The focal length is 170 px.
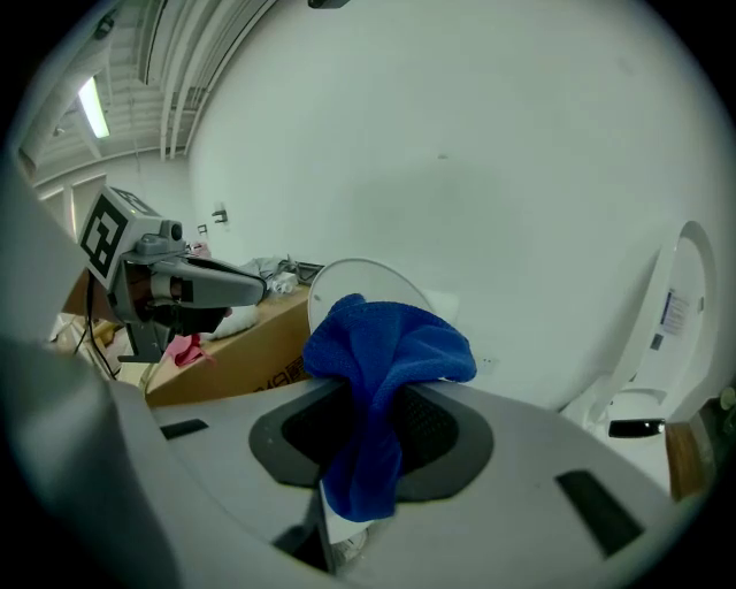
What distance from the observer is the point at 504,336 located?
0.436 metres

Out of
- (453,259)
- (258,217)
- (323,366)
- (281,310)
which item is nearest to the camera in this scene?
(323,366)

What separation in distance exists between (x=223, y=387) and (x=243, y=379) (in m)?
0.062

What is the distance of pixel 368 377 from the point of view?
0.098m

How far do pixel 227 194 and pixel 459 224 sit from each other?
1707 millimetres

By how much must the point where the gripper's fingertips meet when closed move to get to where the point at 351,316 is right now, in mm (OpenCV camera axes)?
(-6, -36, 4)

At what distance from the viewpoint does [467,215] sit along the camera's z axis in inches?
15.30

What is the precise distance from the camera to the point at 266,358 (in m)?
0.475

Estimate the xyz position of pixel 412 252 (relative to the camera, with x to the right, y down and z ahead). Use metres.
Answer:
(0.120, -0.112, 0.504)

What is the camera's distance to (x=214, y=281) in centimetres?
11.8

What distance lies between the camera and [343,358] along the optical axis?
0.336 feet

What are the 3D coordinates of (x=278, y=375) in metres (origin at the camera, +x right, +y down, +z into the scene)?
(-0.319, 0.294, 0.519)

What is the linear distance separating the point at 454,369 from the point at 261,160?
117.9 centimetres

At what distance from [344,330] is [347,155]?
1.993 ft

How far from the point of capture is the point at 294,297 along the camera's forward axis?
23.69 inches

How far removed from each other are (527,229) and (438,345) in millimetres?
431

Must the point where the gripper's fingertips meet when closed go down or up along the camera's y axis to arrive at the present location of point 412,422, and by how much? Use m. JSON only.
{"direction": "down", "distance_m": 0.019}

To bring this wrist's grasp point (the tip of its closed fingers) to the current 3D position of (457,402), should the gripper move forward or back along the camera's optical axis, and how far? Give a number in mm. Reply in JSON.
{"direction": "back", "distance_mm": 43}

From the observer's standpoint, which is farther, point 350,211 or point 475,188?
point 350,211

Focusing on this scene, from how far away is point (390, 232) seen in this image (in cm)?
51.7

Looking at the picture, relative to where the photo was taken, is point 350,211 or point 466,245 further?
point 350,211

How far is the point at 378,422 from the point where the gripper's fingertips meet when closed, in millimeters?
36

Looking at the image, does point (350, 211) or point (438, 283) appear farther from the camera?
point (350, 211)

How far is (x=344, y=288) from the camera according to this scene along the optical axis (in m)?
0.374

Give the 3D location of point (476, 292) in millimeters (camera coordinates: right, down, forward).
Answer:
(293, 8, 443)

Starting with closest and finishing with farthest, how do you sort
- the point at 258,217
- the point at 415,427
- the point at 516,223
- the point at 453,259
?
1. the point at 415,427
2. the point at 516,223
3. the point at 453,259
4. the point at 258,217

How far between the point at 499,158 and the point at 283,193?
2.769 feet
